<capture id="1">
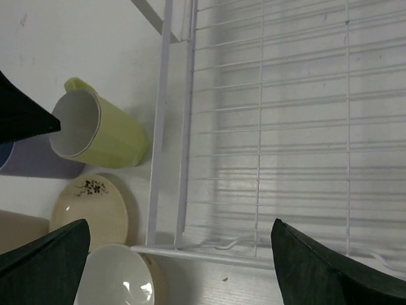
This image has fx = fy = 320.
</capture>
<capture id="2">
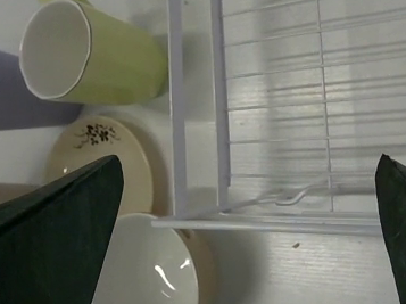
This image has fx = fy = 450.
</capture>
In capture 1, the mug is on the left.
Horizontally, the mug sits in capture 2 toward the left.
